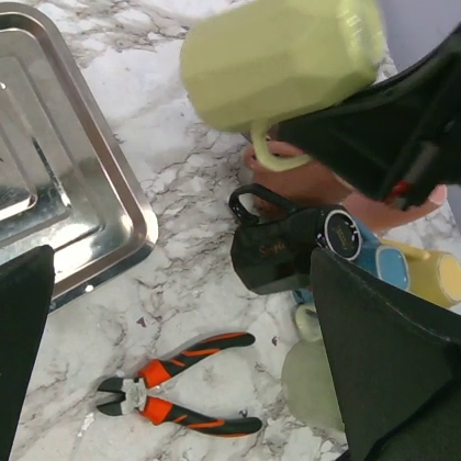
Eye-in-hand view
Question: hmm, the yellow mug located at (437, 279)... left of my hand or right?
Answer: Right.

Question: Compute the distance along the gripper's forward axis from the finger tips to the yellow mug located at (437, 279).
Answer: 152 mm.

